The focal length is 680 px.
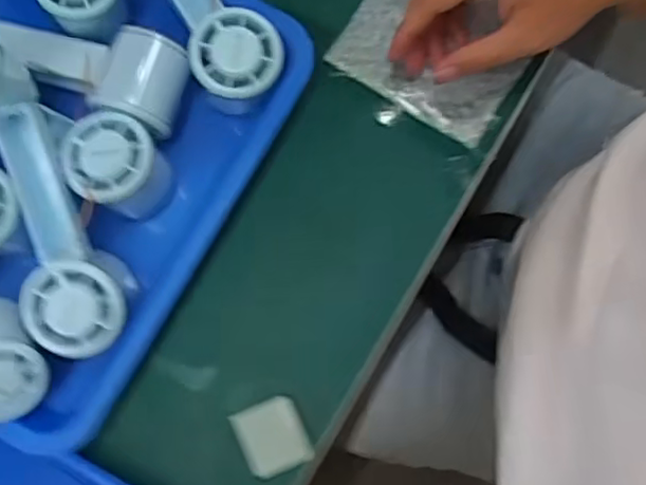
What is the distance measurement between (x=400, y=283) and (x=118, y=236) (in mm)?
197

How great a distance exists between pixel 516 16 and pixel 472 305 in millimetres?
293

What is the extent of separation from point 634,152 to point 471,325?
23.9 cm

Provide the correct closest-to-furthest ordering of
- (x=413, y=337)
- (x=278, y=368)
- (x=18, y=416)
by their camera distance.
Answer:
(x=18, y=416) < (x=278, y=368) < (x=413, y=337)

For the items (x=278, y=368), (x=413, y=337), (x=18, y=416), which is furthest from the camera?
(x=413, y=337)

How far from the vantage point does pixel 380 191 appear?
482 mm

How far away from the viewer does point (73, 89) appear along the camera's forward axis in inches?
18.36

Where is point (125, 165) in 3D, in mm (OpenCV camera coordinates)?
(-121, -47, 412)

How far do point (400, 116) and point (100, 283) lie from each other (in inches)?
9.28

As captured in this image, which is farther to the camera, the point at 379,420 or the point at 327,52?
the point at 379,420

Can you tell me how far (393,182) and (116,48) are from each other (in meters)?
0.21

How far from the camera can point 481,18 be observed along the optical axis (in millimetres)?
476

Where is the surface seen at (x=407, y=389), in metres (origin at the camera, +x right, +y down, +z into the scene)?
(0.073, 0.127, 0.604)

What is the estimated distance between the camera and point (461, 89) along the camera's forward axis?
1.601 feet

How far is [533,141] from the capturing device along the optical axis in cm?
63.6

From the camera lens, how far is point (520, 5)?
16.44 inches

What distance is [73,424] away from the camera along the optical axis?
0.43 metres

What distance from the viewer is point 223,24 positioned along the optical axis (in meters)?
0.42

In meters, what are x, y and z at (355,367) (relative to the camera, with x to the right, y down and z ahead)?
(0.022, 0.086, 0.479)

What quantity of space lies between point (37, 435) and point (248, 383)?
0.14 m

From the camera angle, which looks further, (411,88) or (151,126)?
(411,88)

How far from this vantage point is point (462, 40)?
48.7 cm

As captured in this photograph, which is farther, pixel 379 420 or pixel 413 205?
pixel 379 420
